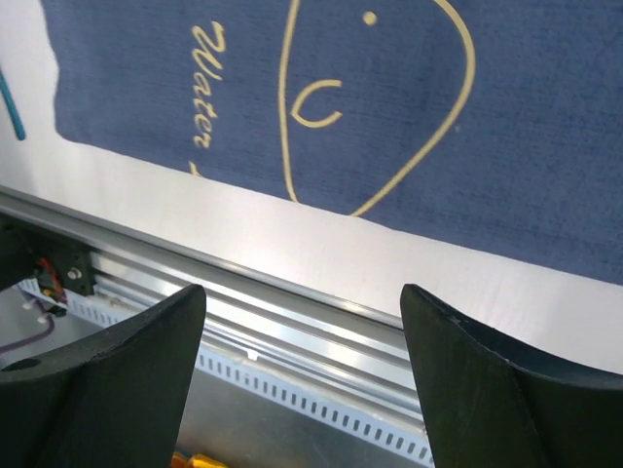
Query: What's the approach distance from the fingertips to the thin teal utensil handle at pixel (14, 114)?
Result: The thin teal utensil handle at pixel (14, 114) is 0.241 m ahead.
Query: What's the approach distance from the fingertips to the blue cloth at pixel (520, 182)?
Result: The blue cloth at pixel (520, 182) is 0.085 m ahead.
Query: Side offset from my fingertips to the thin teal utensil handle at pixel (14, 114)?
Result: 0.279 m to the left or so.
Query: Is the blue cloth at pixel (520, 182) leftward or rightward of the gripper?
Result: Right for the blue cloth at pixel (520, 182).
